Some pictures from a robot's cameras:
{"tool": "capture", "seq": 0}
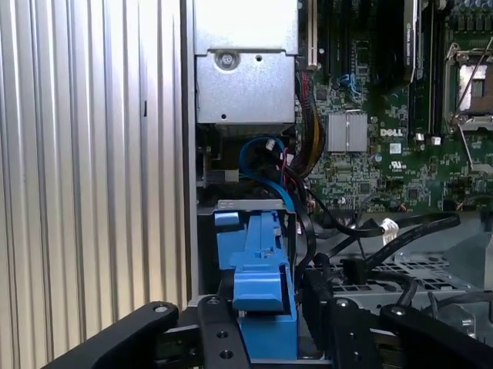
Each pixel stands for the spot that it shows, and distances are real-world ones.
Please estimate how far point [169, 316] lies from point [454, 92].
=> It's about 15.3 in.
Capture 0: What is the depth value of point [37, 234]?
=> That's 14.0 in.
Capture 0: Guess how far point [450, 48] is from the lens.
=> It's roughly 13.3 in from the lens.
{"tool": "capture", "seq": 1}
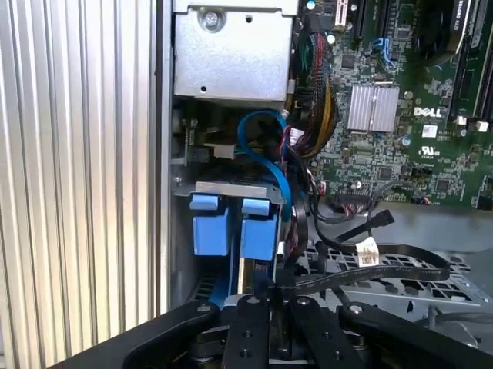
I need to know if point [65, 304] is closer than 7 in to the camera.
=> No.
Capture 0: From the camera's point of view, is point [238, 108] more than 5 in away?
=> Yes.
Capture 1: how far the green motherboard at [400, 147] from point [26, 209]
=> ~17.4 in
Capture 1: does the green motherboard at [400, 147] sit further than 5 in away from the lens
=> Yes.
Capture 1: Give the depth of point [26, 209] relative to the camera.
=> It's roughly 14.9 in from the lens.
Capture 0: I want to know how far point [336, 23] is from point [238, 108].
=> Roughly 8.4 in in a straight line.
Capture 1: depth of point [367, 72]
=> Maybe 11.4 in.
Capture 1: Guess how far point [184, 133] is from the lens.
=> 8.0 in or so.
